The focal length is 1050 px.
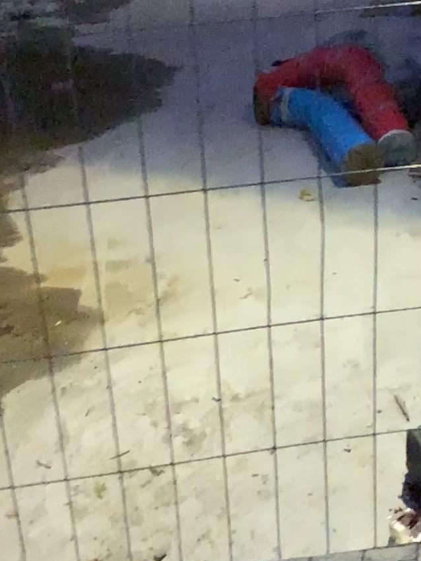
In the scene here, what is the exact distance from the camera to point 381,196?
15.1 feet

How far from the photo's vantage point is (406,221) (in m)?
4.39

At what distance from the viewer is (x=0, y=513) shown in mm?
2640

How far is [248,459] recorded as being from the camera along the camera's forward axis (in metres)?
2.79

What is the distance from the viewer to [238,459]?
2.76m
